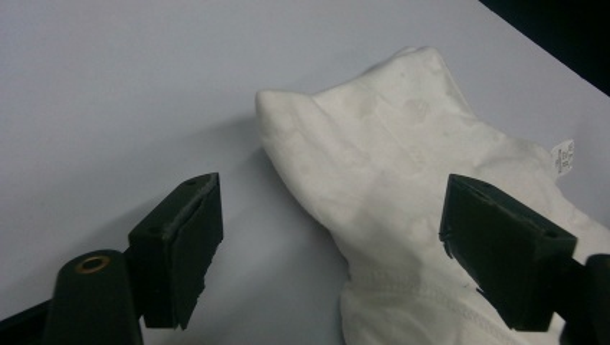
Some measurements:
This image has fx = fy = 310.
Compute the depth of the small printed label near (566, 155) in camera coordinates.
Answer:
177mm
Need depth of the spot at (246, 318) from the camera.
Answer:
103mm
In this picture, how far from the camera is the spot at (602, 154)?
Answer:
254mm
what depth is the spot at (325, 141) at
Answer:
132mm
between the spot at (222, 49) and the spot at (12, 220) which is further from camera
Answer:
The spot at (222, 49)
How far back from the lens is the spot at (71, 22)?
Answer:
146mm
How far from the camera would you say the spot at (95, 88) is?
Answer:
131mm
